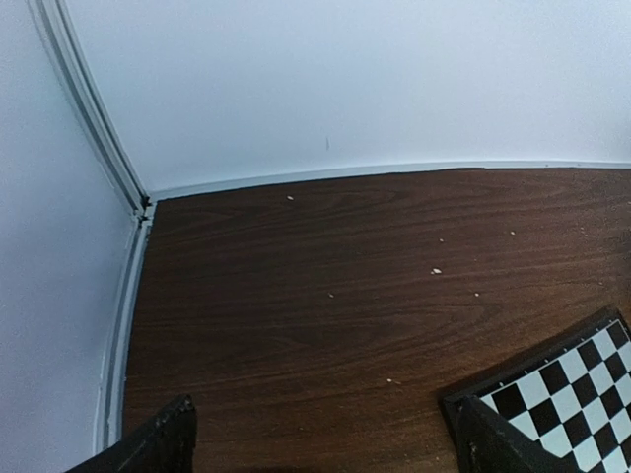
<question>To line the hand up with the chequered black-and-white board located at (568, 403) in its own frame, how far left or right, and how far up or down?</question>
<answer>In the end effector's frame, pointing the fingers straight at the chequered black-and-white board located at (568, 403) calls for a shift of 247 mm to the right and 163 mm down.</answer>
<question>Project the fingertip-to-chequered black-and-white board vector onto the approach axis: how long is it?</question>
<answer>To be level with the chequered black-and-white board, the gripper must still advance 102 mm.</answer>
